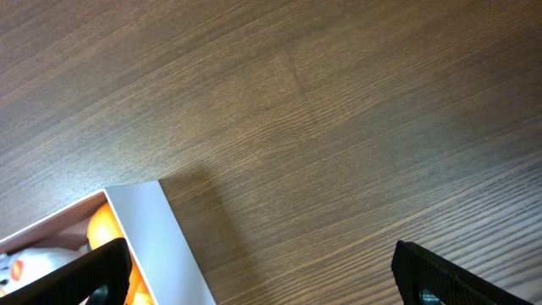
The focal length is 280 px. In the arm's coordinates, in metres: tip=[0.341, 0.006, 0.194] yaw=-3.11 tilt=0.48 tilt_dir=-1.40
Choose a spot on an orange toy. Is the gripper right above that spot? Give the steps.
Orange toy: pixel (104, 231)
Where the gripper would land: (283, 192)
Error right in the picture ≈ -0.164 m
Error up in the picture ≈ -0.032 m
Picture right, in the arm's axes = (cos(yaw), sin(yaw)) = (cos(-3.11), sin(-3.11)) = (-1.000, -0.032)
Picture up, in the arm's axes = (-sin(yaw), cos(yaw)) = (0.032, -1.000)
Move = error right · picture right + error up · picture up = -0.164 · (-1.000, -0.032) + (-0.032) · (0.032, -1.000) = (0.163, 0.037) m
New position = tip + move = (0.341, 0.006) + (0.163, 0.037) = (0.504, 0.043) m
Length of the move = √(0.163² + 0.037²) = 0.167 m
Lined up (within 0.02 m)? 0.167 ≥ 0.02, so no
